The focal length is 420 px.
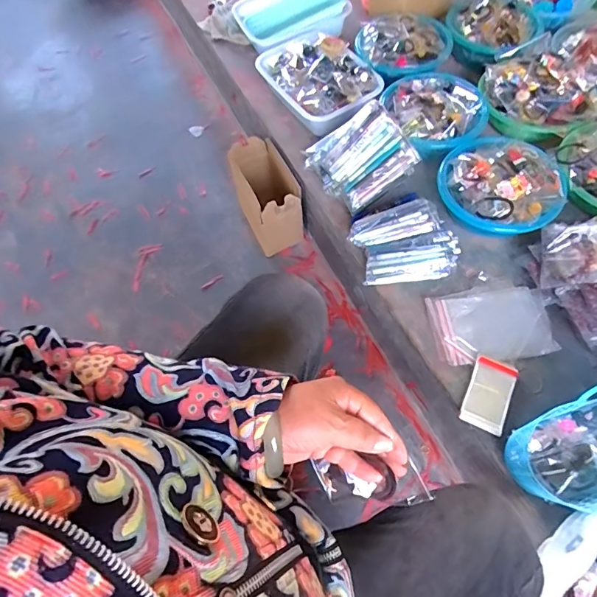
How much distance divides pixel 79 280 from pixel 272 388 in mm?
1021

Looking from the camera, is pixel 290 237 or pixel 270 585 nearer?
pixel 270 585

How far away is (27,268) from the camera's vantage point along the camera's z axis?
46.49 inches

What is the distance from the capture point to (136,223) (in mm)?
1127

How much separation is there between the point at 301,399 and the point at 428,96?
2.634 feet

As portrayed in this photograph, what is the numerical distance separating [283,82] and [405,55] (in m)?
0.281

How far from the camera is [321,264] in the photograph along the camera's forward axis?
1.030m

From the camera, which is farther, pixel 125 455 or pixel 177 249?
pixel 177 249

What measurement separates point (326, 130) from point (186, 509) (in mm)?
877

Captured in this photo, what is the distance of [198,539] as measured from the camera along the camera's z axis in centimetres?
21.5

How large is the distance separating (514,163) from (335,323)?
490 millimetres

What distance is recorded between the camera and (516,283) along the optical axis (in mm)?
773

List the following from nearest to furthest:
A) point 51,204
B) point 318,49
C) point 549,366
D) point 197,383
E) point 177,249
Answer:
point 197,383, point 549,366, point 318,49, point 177,249, point 51,204

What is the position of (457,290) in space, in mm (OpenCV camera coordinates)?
(295, -16, 778)

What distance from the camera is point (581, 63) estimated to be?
885 millimetres

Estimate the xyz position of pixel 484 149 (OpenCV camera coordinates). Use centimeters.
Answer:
(36.4, -29.0, 81.8)

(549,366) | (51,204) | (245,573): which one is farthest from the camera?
(51,204)

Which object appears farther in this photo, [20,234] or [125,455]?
[20,234]

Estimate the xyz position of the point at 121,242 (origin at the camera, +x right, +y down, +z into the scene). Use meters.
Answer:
(-0.483, -0.153, 1.139)

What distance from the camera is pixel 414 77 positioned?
3.009 feet

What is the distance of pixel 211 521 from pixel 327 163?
0.718 m

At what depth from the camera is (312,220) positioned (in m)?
1.030

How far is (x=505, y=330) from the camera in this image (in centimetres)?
72.5
